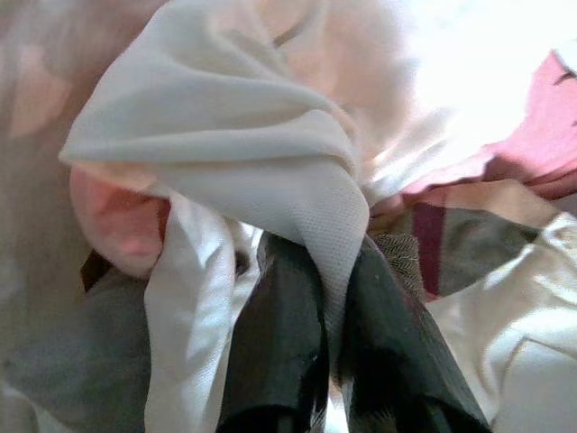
- depth at pixel (x=535, y=306): 14.6 cm
- d(pixel (x=106, y=292), pixel (x=139, y=104)): 9.5 cm
- depth at pixel (x=106, y=292): 15.7 cm
- pixel (x=322, y=202) or pixel (x=139, y=104) in front: pixel (x=322, y=202)
